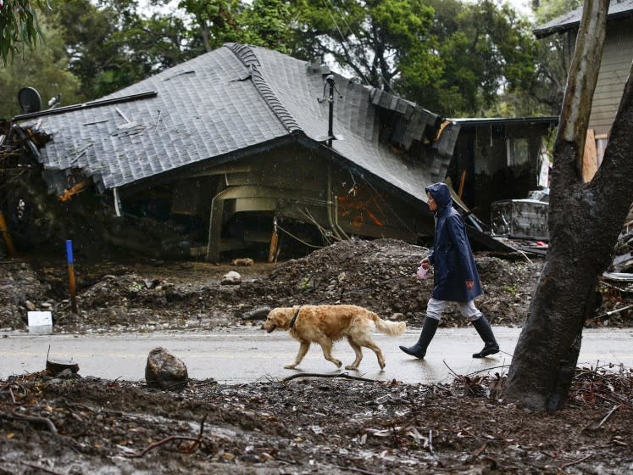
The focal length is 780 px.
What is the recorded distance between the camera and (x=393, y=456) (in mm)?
5519

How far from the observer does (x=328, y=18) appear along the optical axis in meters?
49.4

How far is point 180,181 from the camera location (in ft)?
62.6

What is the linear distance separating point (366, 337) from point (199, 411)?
312 centimetres

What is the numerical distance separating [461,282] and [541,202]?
49.0ft

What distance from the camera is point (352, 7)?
50.5 meters

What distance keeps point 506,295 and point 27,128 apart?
13084mm

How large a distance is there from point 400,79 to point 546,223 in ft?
103

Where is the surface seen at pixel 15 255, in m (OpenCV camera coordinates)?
(-7.57, 0.46, 19.56)

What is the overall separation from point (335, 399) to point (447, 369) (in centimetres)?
208

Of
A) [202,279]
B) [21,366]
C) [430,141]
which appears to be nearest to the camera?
[21,366]

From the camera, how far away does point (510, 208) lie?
76.8 feet

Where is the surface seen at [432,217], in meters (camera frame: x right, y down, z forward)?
(3.04, -0.52, 20.55)

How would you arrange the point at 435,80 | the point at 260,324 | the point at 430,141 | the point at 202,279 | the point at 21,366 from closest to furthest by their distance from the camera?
the point at 21,366
the point at 260,324
the point at 202,279
the point at 430,141
the point at 435,80

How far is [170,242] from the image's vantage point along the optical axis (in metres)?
19.2

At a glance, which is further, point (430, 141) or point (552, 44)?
point (552, 44)

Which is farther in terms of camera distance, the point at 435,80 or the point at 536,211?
the point at 435,80

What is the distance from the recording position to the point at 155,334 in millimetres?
11753

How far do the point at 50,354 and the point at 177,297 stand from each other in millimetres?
4576

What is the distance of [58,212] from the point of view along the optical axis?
19.9 m

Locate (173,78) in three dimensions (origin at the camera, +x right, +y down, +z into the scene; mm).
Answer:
(-4430, -4915, 24139)

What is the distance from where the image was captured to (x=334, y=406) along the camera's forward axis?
711cm

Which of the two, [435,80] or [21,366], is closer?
[21,366]
